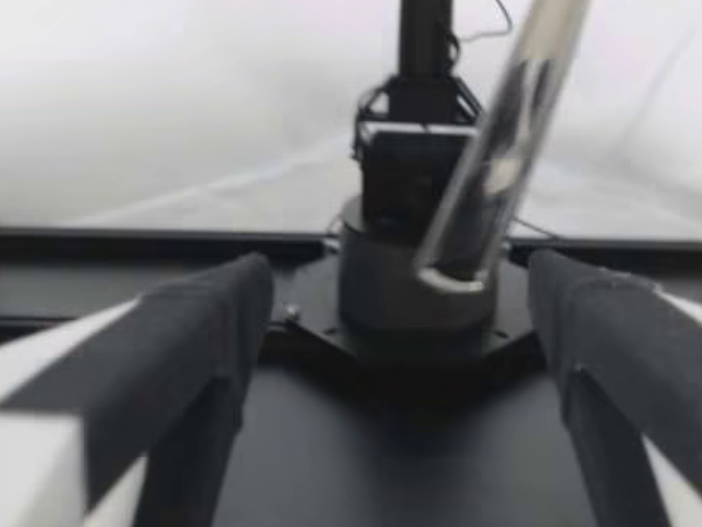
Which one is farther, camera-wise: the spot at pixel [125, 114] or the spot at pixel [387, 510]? The spot at pixel [125, 114].
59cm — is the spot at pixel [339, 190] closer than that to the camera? No.
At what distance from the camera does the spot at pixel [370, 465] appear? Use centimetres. 61.8cm.
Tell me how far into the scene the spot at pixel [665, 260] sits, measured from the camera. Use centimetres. 86.2cm.
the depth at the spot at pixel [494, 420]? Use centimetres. 65.6cm.
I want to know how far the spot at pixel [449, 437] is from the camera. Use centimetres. 64.1cm.
